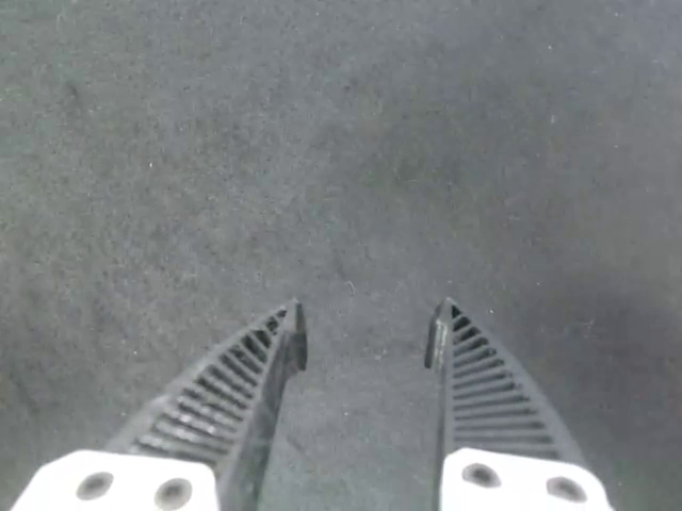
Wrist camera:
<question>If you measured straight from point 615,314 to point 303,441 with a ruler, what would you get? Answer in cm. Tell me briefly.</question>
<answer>I get 13.1cm.</answer>
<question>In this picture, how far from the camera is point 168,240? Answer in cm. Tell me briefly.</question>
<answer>Estimated at 21.4cm.</answer>
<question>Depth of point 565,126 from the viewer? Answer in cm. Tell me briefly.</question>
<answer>About 19.0cm.</answer>
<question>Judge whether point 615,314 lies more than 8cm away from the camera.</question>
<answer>Yes</answer>
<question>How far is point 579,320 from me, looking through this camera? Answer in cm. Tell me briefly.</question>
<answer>It's about 18.4cm away.</answer>
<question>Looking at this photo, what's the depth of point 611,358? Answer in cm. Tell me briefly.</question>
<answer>Point 611,358 sits about 18.2cm away.</answer>
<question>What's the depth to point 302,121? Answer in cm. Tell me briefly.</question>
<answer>Roughly 20.8cm from the viewpoint.</answer>
